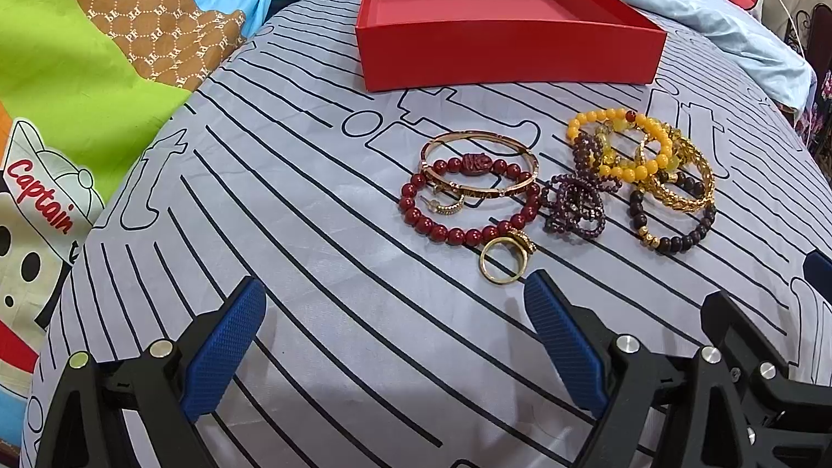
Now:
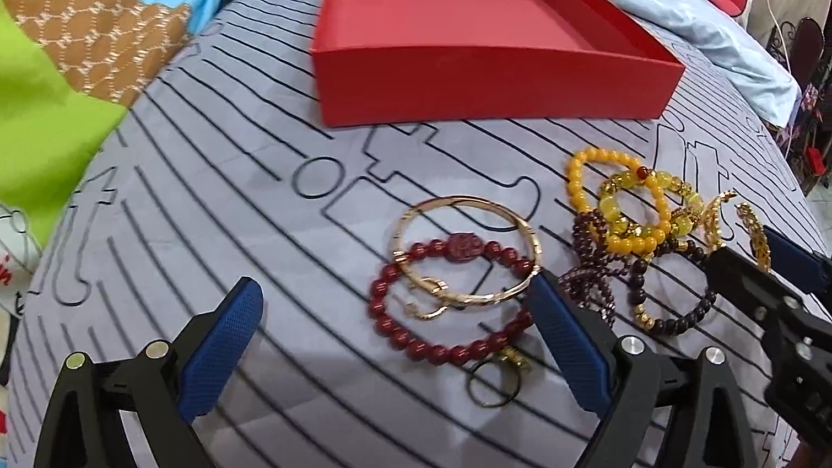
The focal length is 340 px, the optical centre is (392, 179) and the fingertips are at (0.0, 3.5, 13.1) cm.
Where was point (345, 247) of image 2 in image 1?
[383, 166]
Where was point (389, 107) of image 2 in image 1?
[418, 74]
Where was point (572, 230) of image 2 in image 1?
[569, 158]
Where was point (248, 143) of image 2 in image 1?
[305, 105]
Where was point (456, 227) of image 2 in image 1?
[471, 151]
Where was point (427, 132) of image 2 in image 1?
[449, 93]
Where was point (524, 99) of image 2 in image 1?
[528, 66]
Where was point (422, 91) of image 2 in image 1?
[443, 60]
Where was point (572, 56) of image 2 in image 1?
[561, 25]
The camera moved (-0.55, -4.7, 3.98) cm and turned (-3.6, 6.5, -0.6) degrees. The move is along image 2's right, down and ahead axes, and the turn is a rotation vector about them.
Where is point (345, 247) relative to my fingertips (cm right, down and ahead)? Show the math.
In image 1: (383, 166)
Lens distortion: small
With the camera's turn undone = (383, 166) rotated by (3.6, -6.5, 0.6) degrees = (344, 144)
Shift in y = 144 - 247 = -103 px
Pixels from centre = 144 - 179 = -35 px
Depth = (focal length * move down - pixels from centre * move ahead) / shift = (340 * (-4.7) - (-35) * 3.98) / (-103) = (-1598 - (-139.3)) / (-103) = -1458.7 / (-103) = 14.2 cm
Right of the camera = (x - centre x) * depth / focal length = (345 - 392) * 14.2 / 340 = -2.0 cm
Down from the camera = (y - centre y) * depth / focal length = (247 - 179) * 14.2 / 340 = 2.8 cm
Offset = (right, down, depth) - fingertips = (-2.0, 2.8, 14.2) - (0.0, 3.5, 13.1) = (-2.0, -0.7, 1.1) cm
Between the fingers? maybe
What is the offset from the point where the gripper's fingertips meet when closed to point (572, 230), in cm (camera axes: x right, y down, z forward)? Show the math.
In image 1: (569, 158)
Lens distortion: too large to triangulate
Depth: about 14.4 cm
Right of the camera: about 8.6 cm
Down from the camera: about 2.4 cm
Offset = (right, down, depth) - fingertips = (8.6, 2.4, 14.4) - (0.0, 3.5, 13.1) = (8.6, -1.1, 1.3) cm
Between the fingers? no
